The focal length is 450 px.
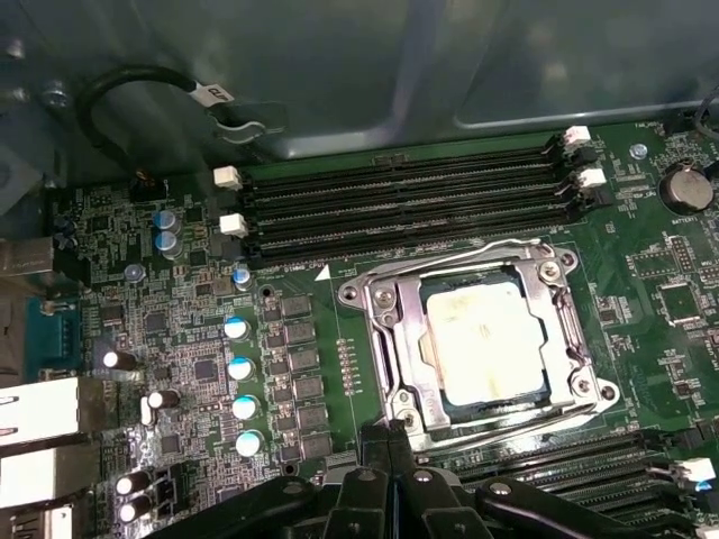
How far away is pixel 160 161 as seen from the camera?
0.18 metres

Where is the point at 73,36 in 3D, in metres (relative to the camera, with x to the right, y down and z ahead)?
(-0.076, -0.064, 0.118)

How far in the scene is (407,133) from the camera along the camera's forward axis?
19.2 cm

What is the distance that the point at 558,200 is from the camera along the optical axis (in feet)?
0.63

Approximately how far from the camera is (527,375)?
0.548ft

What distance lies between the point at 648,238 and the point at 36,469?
0.800ft

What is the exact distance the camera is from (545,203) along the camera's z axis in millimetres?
193

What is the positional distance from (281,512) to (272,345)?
79 mm

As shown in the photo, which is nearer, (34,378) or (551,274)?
(34,378)

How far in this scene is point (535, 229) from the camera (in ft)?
0.63

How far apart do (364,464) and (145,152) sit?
13.8cm

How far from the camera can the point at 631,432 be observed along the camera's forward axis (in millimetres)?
171

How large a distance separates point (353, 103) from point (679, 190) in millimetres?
150

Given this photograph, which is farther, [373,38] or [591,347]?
[591,347]

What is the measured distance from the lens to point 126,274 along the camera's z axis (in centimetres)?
17.1

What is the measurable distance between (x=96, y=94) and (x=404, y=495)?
0.458 feet

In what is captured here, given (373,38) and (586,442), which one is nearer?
(373,38)

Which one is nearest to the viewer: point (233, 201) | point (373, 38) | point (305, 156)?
point (373, 38)

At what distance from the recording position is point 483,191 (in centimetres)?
19.5

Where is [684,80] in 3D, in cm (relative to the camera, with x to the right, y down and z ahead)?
(14.2, -8.4, 19.1)

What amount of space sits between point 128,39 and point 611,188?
0.651ft

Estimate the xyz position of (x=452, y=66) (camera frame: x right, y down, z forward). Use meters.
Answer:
(0.034, -0.074, 0.158)

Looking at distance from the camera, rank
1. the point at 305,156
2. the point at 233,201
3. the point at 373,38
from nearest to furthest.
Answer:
1. the point at 373,38
2. the point at 233,201
3. the point at 305,156
